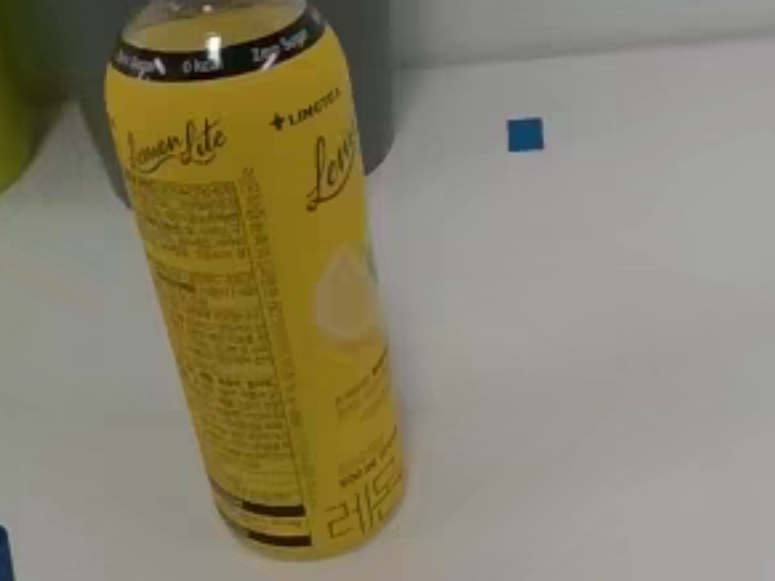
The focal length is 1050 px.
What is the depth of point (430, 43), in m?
0.649
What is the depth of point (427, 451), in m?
0.361
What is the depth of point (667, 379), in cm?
38.0
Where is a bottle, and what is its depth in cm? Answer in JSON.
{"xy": [235, 137], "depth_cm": 24.7}
